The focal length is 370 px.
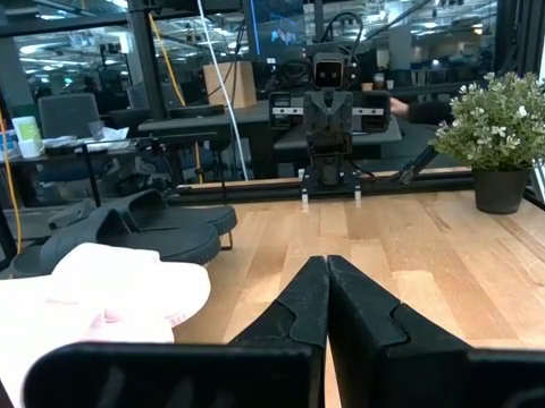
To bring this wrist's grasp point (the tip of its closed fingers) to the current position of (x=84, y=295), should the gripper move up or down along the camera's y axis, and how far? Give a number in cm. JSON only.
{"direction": "down", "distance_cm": 5.1}

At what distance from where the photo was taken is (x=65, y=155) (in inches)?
87.53

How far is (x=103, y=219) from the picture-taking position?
1.532 feet

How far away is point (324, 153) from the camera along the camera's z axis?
2.418 ft

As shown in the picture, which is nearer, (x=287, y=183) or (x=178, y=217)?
(x=178, y=217)

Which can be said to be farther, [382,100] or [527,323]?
[382,100]

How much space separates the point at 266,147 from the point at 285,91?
0.472 m

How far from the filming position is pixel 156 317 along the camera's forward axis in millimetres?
302

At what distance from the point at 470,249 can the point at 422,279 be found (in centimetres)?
11.1

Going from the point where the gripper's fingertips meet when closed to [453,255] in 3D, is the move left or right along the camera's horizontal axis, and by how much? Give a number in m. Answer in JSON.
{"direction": "right", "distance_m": 0.228}

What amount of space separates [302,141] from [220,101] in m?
0.323

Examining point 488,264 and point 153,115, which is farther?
point 153,115

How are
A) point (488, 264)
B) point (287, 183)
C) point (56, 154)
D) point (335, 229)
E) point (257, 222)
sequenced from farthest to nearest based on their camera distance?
point (56, 154) > point (287, 183) > point (257, 222) > point (335, 229) > point (488, 264)

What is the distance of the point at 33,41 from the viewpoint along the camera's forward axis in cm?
339.7

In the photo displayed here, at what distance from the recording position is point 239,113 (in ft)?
3.871

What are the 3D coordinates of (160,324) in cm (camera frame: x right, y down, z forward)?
(-8.9, 9.7, 29.7)

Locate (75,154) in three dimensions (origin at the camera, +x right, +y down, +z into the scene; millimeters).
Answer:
(-1135, -286, 2182)

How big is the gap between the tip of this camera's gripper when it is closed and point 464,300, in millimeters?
350

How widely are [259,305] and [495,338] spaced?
0.805 ft

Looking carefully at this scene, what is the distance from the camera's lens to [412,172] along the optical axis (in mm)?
723

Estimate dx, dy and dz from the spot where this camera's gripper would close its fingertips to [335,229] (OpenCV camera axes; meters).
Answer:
(0.089, 0.022, 0.501)

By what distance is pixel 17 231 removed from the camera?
3.111m

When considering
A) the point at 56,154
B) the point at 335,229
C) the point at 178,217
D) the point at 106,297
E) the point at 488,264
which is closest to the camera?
the point at 106,297

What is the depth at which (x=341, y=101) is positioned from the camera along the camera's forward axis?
1.803ft

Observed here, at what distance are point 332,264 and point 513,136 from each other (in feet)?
1.806

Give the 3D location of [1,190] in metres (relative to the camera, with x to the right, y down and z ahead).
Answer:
(-2.231, -0.108, 3.137)

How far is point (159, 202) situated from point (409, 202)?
451 mm
